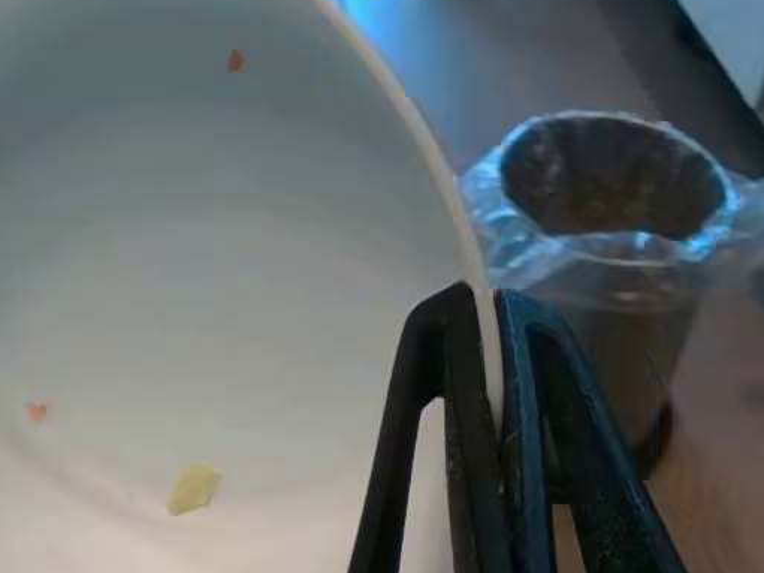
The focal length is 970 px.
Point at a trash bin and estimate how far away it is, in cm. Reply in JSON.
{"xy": [713, 219], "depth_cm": 75.8}
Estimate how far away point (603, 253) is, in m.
0.727
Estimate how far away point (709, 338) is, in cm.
110.0
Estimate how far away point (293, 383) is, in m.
0.168
